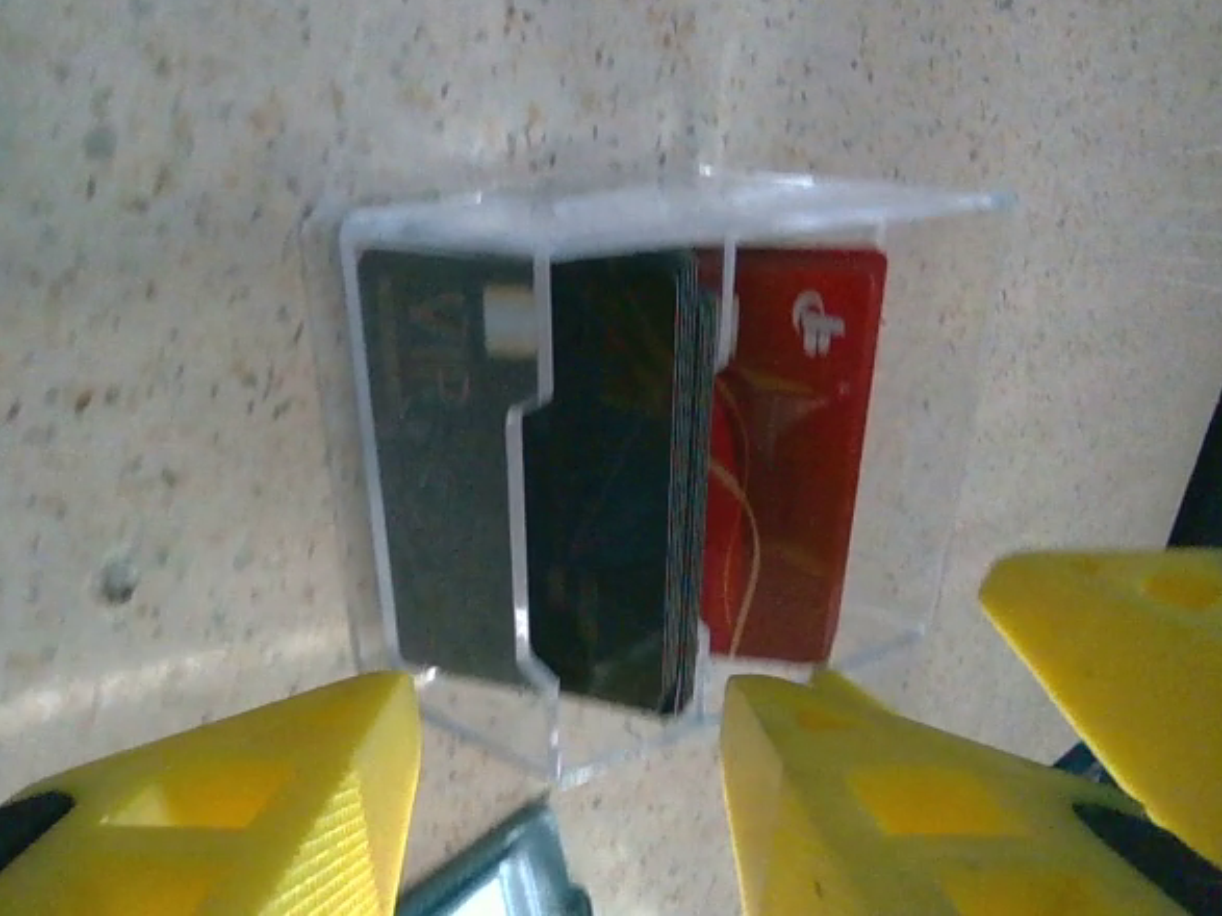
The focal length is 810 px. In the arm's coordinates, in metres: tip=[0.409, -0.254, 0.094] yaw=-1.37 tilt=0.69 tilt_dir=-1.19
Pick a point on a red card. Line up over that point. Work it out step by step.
Red card: pixel (796, 384)
Where the gripper would land: (300, 480)
Error right in the image ≈ 0.074 m
Error up in the image ≈ 0.018 m
Image right, in the arm's axes = (cos(yaw), sin(yaw)) = (cos(-1.37), sin(-1.37)) = (0.199, -0.980)
Image up, in the arm's axes = (-sin(yaw), cos(yaw)) = (0.980, 0.199)
Move = error right * image right + error up * image up = 0.074 * (0.199, -0.980) + 0.018 * (0.980, 0.199) = (0.032, -0.069) m
New position = tip + move = (0.409, -0.254) + (0.032, -0.069) = (0.441, -0.323) m
Distance to move = sqrt(0.032^2 + (-0.069)^2) = 0.076 m
Lined up before the move (within 0.02 m)? 0.076 >= 0.02, so no
